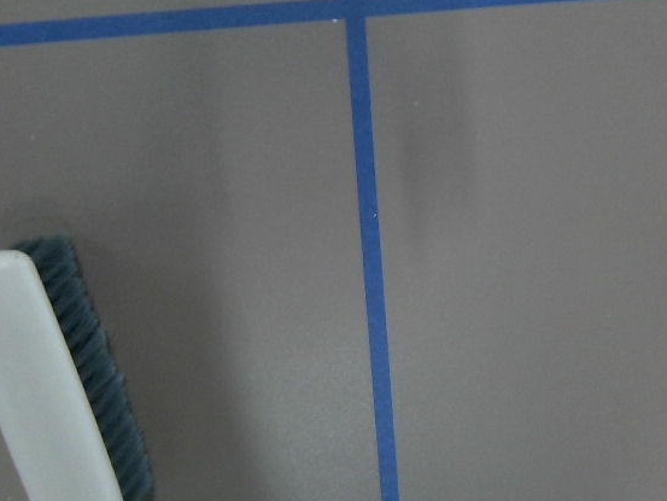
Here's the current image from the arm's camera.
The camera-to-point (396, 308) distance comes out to 30 cm.
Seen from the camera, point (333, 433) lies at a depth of 30 cm.
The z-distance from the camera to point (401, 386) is 30 cm.
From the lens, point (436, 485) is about 31 cm away.
